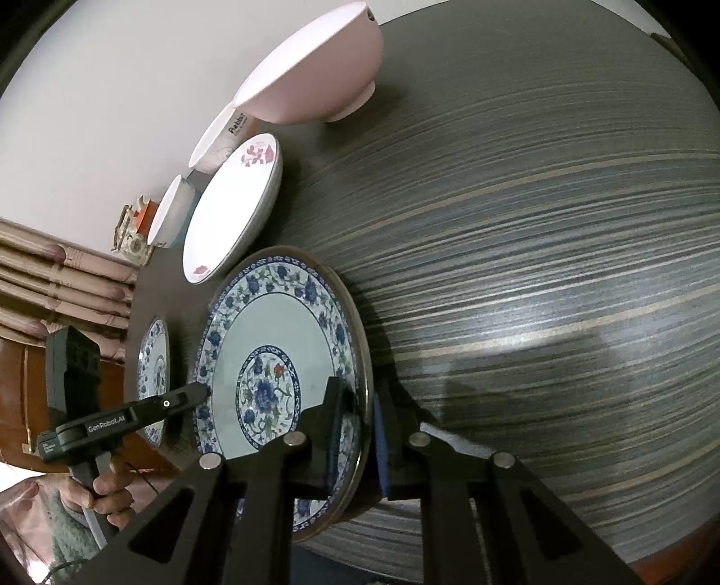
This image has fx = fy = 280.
pixel (516, 232) depth from viewpoint = 113 millimetres
pixel (261, 349) depth from viewpoint = 182 millimetres
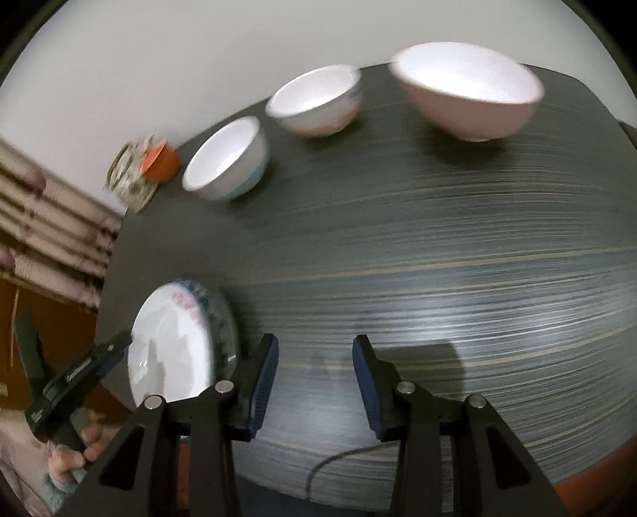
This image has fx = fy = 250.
pixel (339, 372) depth from viewpoint = 182 millimetres
pixel (266, 224) depth from viewpoint = 267 millimetres
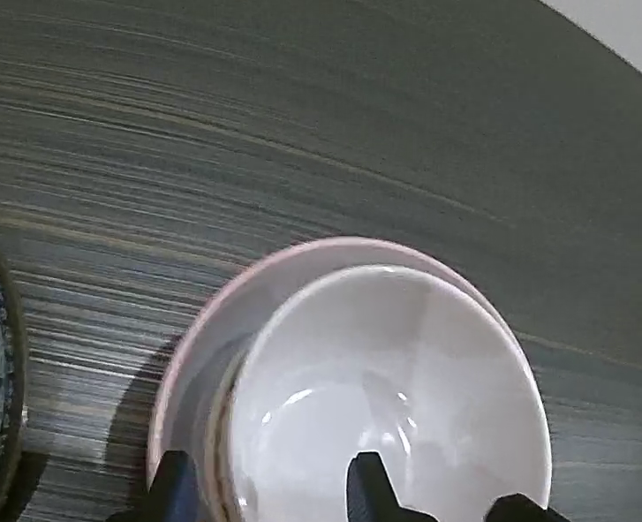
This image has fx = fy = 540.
pixel (548, 58) depth from viewpoint = 454 millimetres
pixel (364, 40) depth from viewpoint = 352 millimetres
